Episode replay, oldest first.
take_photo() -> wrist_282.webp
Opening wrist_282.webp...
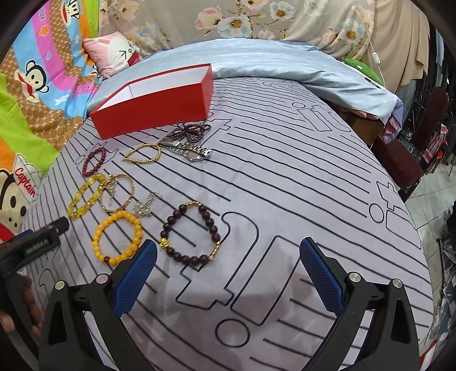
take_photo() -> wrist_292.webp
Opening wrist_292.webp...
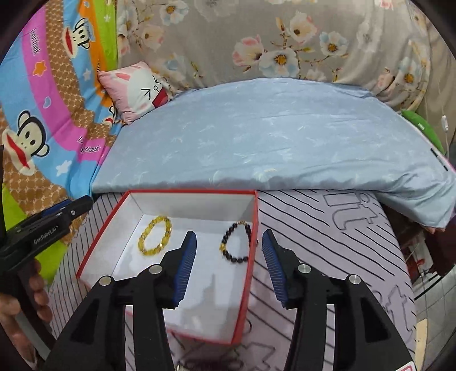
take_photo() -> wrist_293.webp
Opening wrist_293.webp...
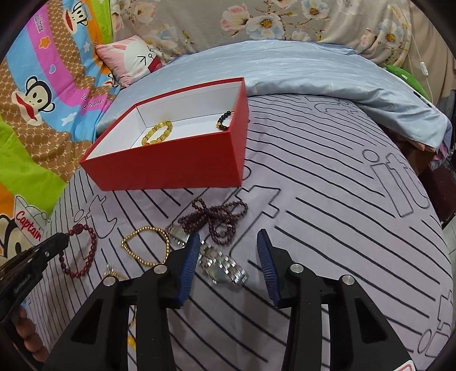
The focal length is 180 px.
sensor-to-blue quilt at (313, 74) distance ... 32.2 centimetres
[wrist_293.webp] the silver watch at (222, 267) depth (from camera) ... 13.2 centimetres
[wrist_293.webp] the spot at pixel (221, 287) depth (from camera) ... 12.6 centimetres
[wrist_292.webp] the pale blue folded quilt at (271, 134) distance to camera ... 40.6 centimetres
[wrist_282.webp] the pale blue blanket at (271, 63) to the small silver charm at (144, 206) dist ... 54.7 centimetres
